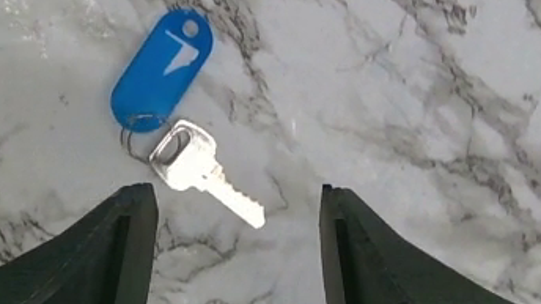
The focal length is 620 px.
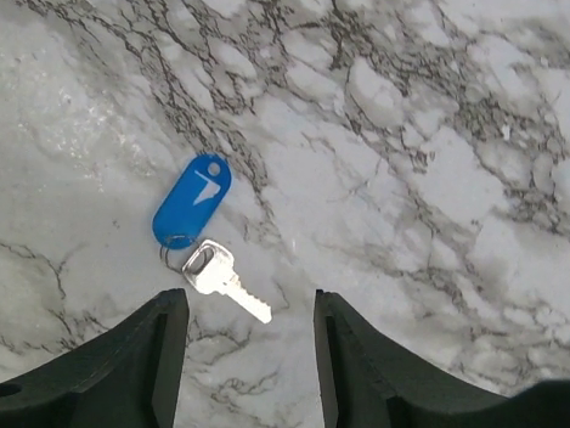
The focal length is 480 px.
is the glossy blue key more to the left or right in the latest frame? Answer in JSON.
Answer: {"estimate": "left"}
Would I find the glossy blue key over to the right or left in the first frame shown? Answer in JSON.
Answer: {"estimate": "left"}
